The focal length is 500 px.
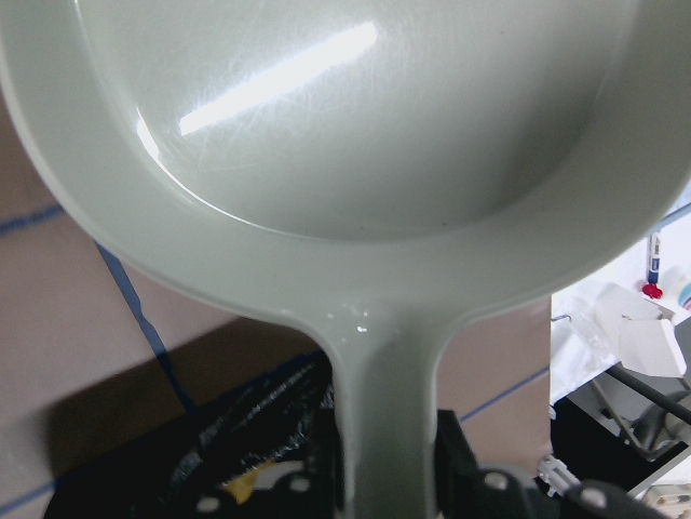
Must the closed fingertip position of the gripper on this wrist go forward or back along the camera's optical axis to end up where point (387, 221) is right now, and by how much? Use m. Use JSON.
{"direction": "forward", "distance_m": 0.048}

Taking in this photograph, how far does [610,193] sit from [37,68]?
189mm

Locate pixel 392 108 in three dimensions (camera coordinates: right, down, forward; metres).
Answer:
(0.018, -0.061, 0.203)

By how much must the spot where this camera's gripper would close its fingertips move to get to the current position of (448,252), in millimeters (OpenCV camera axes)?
(26, -60, 30)

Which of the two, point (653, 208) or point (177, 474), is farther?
point (177, 474)

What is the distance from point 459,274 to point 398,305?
0.029 m

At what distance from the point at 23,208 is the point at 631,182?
0.385 metres

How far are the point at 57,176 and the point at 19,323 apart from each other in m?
0.318

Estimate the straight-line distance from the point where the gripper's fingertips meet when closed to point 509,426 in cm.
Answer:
67.6

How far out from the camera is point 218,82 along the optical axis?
19.4 centimetres

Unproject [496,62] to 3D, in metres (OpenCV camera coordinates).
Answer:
(0.059, -0.079, 0.200)

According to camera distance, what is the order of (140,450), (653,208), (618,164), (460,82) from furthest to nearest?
(140,450) → (460,82) → (618,164) → (653,208)

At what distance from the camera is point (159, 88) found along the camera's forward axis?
0.187 m

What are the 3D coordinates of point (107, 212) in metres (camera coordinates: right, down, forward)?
(-0.072, -0.014, 0.150)

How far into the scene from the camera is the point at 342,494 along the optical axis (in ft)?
0.442

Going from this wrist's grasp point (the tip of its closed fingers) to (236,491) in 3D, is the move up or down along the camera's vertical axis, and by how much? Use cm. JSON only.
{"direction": "down", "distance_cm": 14.0}

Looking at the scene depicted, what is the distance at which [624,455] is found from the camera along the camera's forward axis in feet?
5.089

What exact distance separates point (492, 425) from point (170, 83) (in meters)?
0.697

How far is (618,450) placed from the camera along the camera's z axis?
157.2 centimetres

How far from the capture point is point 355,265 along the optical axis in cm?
18.5

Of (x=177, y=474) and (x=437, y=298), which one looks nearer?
(x=437, y=298)

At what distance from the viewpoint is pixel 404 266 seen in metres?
0.184

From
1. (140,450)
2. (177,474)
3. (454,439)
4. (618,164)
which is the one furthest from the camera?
(140,450)

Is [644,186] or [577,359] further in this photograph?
[577,359]

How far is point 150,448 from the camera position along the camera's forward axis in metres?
0.481

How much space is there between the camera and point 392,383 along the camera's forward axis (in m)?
0.142

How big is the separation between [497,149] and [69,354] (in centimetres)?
38.8
